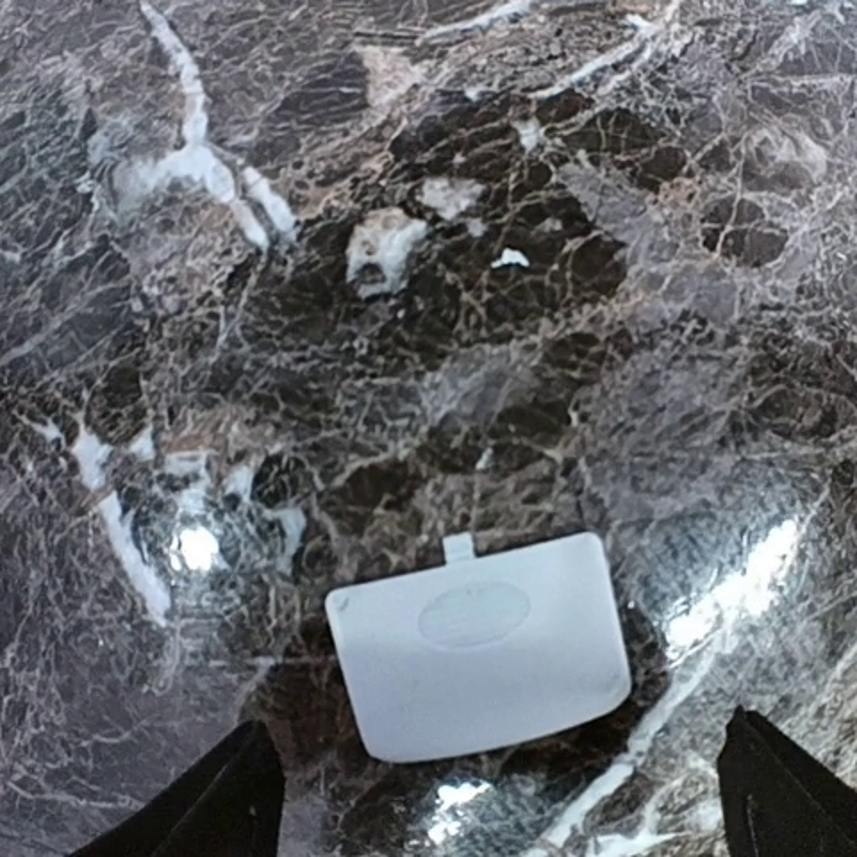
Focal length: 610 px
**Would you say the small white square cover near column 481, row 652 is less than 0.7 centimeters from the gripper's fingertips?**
No.

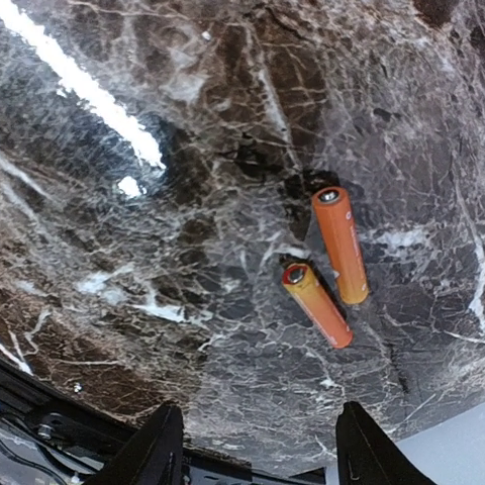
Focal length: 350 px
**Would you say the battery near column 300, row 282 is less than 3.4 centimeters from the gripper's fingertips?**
No.

